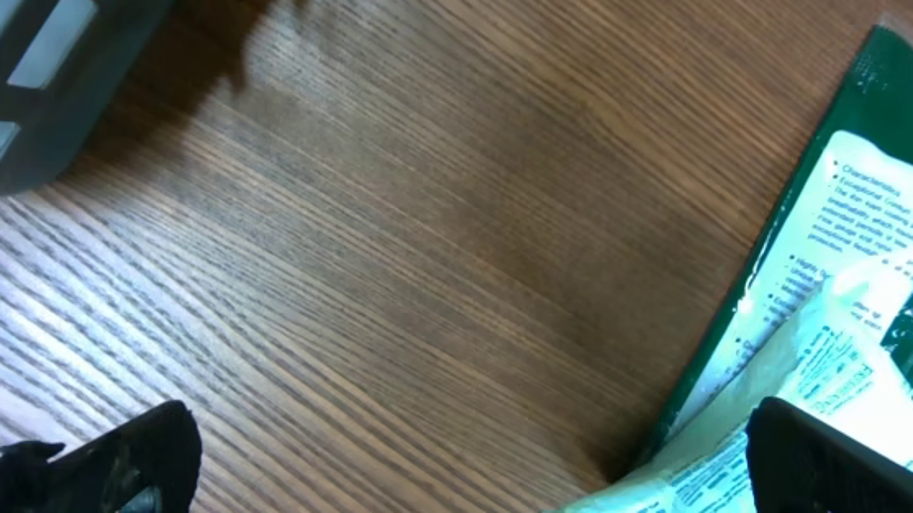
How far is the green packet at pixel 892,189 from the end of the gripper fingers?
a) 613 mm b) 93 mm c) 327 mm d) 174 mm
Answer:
d
